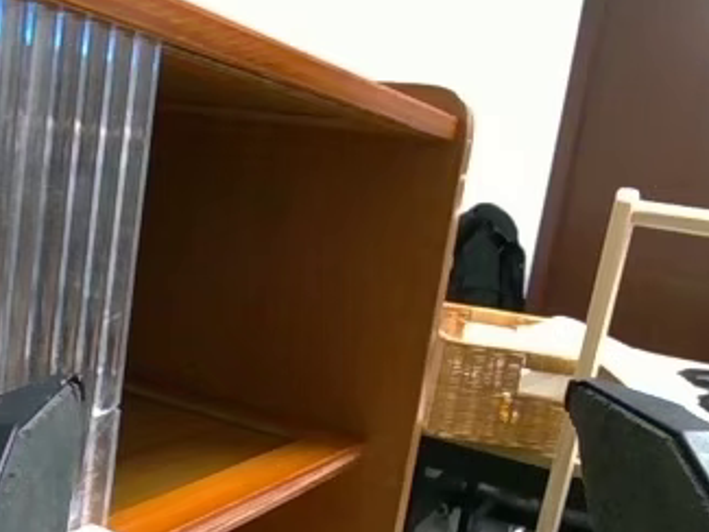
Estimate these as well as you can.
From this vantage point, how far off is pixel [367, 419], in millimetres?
419 mm
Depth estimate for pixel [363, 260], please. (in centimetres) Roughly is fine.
42 cm
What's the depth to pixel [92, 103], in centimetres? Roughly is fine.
23 cm
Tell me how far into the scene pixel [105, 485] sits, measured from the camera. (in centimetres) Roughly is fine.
24 cm
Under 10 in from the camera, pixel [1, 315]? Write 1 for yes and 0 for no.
1
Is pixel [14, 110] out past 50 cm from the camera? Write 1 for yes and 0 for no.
0
